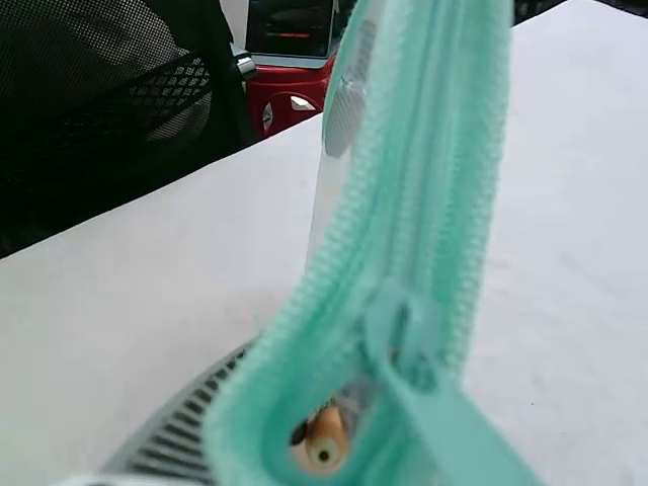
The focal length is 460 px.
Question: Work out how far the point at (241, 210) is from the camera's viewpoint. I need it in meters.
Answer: I'd estimate 0.337 meters.

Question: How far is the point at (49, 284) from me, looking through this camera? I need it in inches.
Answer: Somewhere near 13.0 inches.

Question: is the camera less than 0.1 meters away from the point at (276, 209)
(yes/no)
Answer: no

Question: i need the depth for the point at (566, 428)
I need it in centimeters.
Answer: The camera is 22.0 centimeters from the point at (566, 428).

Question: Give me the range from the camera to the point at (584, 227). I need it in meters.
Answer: Roughly 0.279 meters from the viewpoint.

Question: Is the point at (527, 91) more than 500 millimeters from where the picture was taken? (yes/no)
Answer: no

